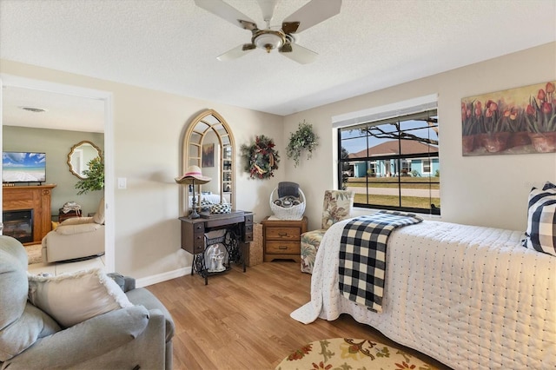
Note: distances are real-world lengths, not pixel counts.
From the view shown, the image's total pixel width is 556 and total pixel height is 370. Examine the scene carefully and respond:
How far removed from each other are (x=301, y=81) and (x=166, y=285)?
2838 millimetres

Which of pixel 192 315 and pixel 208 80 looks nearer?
pixel 192 315

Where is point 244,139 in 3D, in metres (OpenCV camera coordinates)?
(-0.51, -0.70, 4.02)

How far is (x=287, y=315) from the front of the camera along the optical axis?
7.70 feet

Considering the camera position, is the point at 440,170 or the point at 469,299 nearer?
the point at 469,299

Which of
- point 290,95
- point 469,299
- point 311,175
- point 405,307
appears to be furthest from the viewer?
point 311,175

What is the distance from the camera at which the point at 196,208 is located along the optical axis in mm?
3447

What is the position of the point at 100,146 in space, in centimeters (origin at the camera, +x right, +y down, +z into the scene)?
(-400, -87, 589)

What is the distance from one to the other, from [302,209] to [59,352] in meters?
3.14

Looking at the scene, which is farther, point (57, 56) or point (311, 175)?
point (311, 175)

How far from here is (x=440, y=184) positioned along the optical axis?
2834 millimetres

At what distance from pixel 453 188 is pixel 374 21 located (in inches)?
73.3

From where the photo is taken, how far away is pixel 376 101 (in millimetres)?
3312

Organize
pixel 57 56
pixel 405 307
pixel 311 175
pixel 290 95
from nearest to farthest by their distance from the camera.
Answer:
1. pixel 405 307
2. pixel 57 56
3. pixel 290 95
4. pixel 311 175

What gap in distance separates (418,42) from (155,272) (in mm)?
3606

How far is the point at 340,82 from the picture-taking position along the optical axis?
3021 mm

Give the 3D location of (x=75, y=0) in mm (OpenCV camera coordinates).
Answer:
(-1231, -1120, 1586)

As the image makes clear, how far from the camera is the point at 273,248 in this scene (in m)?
3.83

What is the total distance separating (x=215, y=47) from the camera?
7.13 feet

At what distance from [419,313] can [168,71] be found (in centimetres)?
301

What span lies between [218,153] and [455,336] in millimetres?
3181

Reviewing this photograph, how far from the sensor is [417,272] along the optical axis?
71.0 inches

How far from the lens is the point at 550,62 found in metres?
2.16
